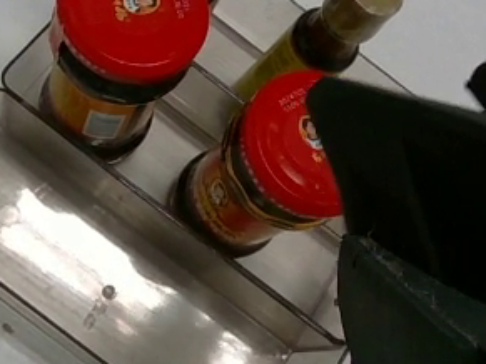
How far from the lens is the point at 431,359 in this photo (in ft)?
0.313

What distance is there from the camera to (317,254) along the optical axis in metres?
0.424

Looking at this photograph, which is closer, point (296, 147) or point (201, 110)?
point (296, 147)

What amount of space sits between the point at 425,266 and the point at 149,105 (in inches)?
7.50

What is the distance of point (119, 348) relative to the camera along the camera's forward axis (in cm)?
36.4

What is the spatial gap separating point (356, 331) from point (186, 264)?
0.254 metres

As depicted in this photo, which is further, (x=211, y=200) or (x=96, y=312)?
(x=96, y=312)

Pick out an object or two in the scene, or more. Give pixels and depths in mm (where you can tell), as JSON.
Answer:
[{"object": "clear tiered plastic rack", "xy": [141, 301]}, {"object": "slim yellowish bottle", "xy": [339, 17], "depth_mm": 306}]

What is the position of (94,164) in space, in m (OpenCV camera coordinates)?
(-0.077, -0.009, 0.333)

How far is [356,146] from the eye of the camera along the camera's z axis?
0.182 meters

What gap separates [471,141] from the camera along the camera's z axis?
15.3 centimetres

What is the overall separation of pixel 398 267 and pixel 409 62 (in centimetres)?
39.9

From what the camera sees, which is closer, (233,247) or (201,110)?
(233,247)

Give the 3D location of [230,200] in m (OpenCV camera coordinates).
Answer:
(-0.006, 0.009, 0.314)

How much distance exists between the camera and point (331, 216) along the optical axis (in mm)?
281

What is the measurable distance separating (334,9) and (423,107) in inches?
6.20

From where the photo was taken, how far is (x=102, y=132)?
33.6cm

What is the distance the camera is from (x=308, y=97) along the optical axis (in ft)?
0.638
